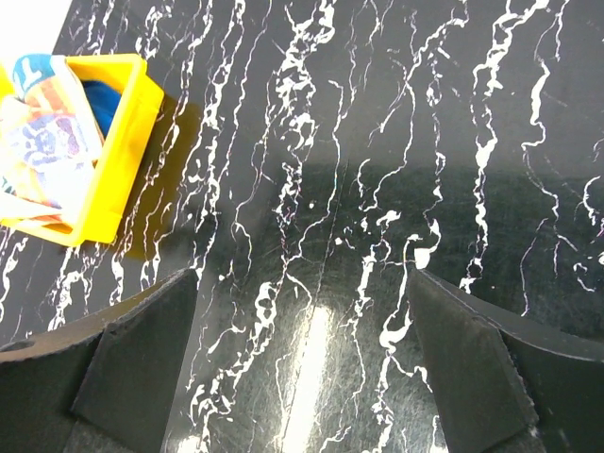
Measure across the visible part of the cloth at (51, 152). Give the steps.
True span ≈ 19.6 cm
Edges: (51, 56), (51, 207)
Apparent span = 207 - 56 = 151 px
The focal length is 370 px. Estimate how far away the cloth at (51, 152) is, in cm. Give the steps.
Distance from the camera = focal length × true span / apparent span = 370 × 19.6 / 151 = 48.0 cm
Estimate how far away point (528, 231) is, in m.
0.302
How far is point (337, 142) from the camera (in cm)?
38.9
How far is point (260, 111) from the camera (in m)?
0.438
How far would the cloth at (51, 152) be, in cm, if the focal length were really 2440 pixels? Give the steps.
Distance from the camera = focal length × true span / apparent span = 2440 × 19.6 / 151 = 316.7 cm
